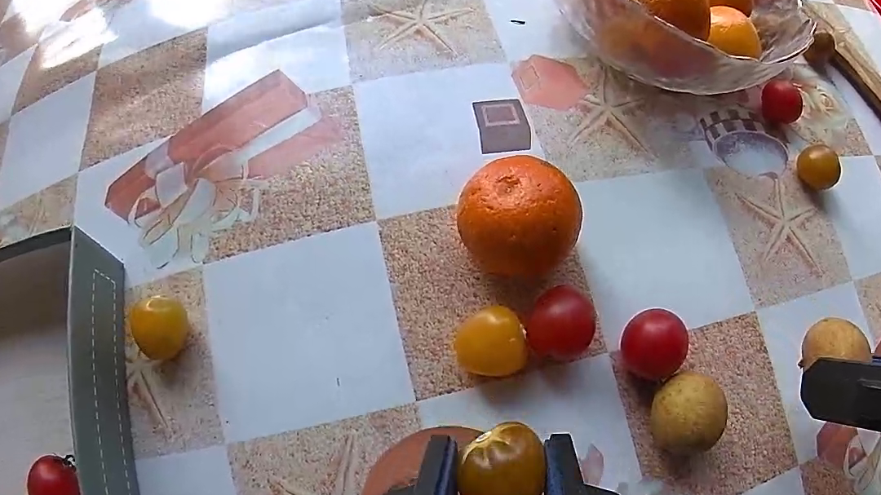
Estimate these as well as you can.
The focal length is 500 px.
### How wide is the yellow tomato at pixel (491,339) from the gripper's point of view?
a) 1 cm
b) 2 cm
b) 2 cm

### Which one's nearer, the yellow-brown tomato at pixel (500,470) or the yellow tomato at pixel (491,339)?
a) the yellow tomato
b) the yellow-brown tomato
b) the yellow-brown tomato

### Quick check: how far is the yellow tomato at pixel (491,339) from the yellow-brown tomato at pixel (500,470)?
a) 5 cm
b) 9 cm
a) 5 cm

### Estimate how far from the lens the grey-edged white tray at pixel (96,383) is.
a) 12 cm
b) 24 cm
a) 12 cm

